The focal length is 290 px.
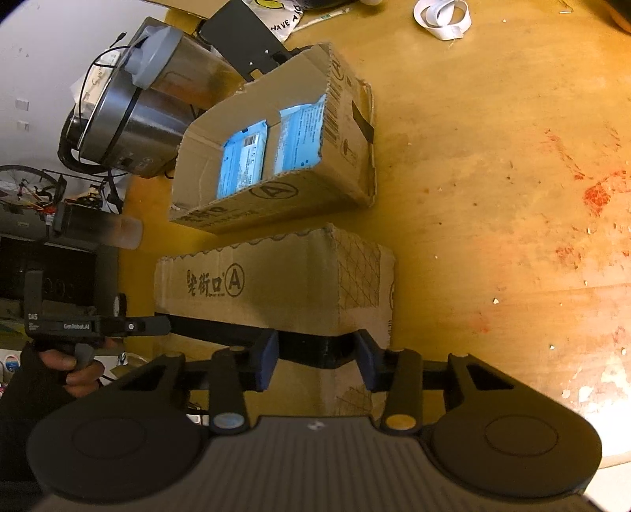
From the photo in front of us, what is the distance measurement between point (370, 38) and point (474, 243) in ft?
0.864

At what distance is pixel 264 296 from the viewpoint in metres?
0.159

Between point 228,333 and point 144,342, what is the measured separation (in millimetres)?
439

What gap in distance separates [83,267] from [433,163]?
5106 millimetres

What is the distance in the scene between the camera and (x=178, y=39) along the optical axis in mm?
240

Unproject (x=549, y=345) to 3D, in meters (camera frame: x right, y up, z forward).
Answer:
(0.153, -0.052, 0.139)

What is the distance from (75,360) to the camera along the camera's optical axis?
225 mm

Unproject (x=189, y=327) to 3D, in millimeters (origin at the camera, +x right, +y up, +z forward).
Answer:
(-101, -51, 219)

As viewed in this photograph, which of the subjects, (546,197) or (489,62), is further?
(489,62)

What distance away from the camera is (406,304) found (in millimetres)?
207

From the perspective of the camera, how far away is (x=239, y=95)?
0.268 meters

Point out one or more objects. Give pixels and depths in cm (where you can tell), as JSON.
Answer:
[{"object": "clear cup", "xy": [118, 232]}, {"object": "steel cooker", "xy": [118, 117], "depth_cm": 30.7}]

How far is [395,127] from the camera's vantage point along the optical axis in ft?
0.752

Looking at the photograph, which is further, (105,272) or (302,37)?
(105,272)

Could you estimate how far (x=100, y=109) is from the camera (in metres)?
0.282

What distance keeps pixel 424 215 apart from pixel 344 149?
0.251 ft

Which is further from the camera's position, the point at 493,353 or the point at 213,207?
the point at 213,207

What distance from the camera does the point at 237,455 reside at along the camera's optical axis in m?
0.044
